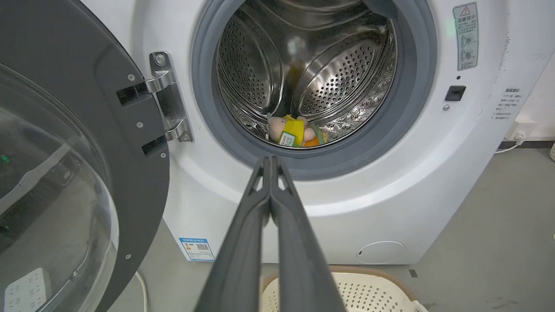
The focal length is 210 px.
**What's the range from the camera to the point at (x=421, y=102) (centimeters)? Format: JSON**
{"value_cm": 30.0}

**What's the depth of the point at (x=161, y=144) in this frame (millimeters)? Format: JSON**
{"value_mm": 303}

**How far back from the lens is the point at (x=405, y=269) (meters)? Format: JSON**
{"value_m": 0.551}

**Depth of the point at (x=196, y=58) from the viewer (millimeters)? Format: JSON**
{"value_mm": 283}

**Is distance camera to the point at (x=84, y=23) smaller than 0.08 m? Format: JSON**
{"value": false}

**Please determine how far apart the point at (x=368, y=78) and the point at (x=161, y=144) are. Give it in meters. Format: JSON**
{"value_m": 0.587}

